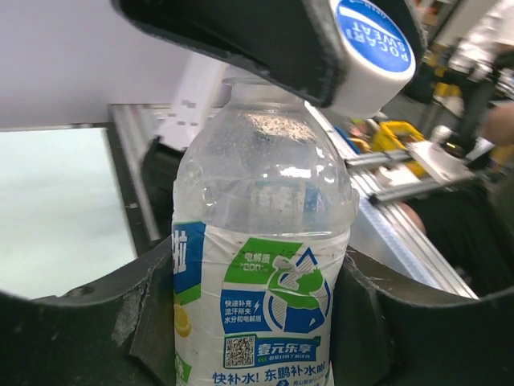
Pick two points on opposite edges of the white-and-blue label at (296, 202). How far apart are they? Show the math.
True size ≈ 2.3 cm
Edge pixels: (254, 200), (327, 204)
Apparent size = √((327 - 254)² + (204 - 200)²) = 73 px
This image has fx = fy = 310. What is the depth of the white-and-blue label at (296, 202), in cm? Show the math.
Depth = focal length × true size / apparent size = 310 × 2.3 / 73 = 9.8 cm
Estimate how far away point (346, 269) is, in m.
0.100
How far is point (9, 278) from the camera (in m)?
0.422
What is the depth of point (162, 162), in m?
0.460
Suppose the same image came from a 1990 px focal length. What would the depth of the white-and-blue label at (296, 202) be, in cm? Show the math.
Depth = focal length × true size / apparent size = 1990 × 2.3 / 73 = 62.7 cm
